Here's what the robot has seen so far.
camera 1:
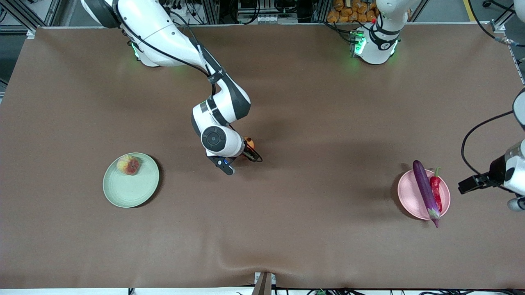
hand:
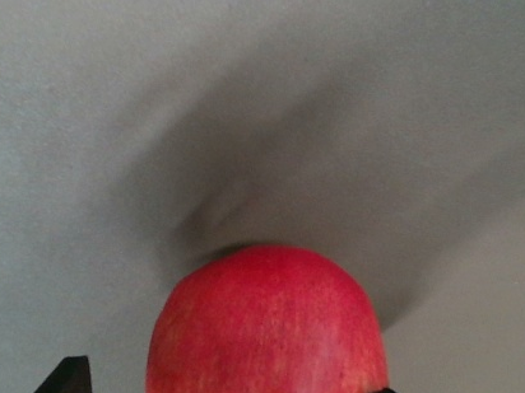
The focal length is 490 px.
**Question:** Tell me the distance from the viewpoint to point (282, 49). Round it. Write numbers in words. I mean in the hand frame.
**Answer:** fifteen centimetres

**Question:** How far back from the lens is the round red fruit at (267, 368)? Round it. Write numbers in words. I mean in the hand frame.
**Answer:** thirteen centimetres

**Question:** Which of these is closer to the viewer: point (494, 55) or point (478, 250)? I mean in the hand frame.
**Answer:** point (494, 55)

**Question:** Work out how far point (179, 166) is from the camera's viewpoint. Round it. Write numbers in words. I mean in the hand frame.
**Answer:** sixteen centimetres

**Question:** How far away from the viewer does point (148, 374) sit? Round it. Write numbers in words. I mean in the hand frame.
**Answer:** fifteen centimetres

